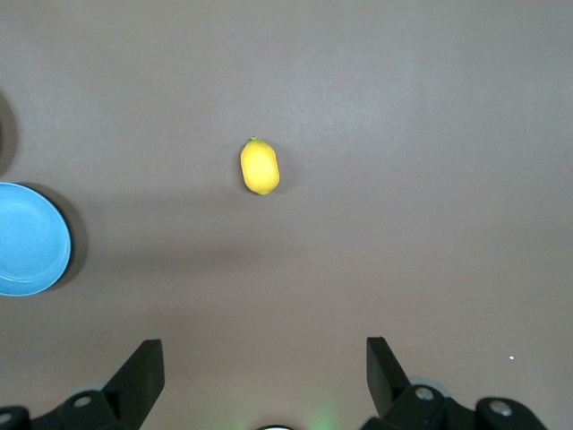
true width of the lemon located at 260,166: 2.2 inches
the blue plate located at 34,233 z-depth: 23.2 inches
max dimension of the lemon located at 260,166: 3.5 inches
